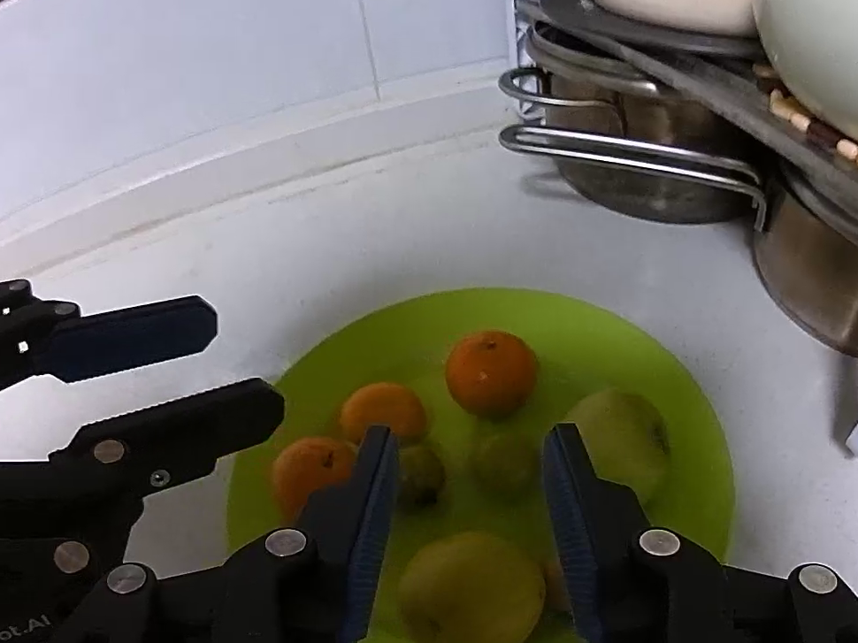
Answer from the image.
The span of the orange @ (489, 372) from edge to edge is 4 centimeters.
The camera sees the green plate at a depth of 27 centimeters.
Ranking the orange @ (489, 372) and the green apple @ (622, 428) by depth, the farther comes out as the orange.
